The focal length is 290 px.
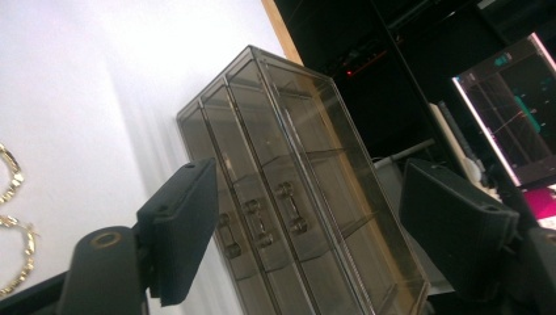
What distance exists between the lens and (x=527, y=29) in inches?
52.30

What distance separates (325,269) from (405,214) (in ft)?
0.328

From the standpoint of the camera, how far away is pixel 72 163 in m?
0.182

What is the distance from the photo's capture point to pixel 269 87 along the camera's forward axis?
0.197 m

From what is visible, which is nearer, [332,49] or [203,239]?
[203,239]

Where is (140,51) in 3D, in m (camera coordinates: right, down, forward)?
(-0.127, -0.098, 0.263)

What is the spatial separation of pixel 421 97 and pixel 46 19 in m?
1.067

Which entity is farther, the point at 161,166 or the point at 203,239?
the point at 161,166

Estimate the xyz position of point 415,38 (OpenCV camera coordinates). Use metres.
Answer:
(0.775, -0.670, 1.600)

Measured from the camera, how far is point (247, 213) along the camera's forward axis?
0.699 ft

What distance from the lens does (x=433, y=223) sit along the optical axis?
8.2 centimetres

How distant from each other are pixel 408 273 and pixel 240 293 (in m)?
0.155

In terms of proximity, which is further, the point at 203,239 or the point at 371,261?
the point at 371,261

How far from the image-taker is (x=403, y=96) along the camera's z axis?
169.7 cm

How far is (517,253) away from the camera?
6.3 cm

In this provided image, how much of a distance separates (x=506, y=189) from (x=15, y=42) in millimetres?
1412

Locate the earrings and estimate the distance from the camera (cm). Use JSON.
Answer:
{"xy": [13, 222], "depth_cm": 15.0}

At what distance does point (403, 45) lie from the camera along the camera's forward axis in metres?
1.634
